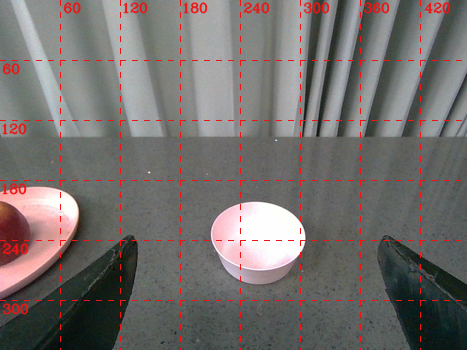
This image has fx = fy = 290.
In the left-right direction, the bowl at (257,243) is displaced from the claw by 3 centimetres right.
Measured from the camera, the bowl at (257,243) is 43 centimetres away.
